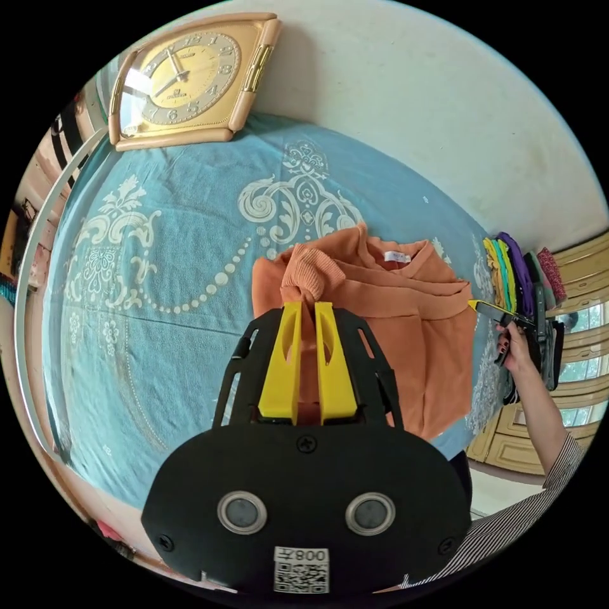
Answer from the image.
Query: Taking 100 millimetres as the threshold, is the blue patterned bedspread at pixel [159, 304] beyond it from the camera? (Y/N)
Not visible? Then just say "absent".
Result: Y
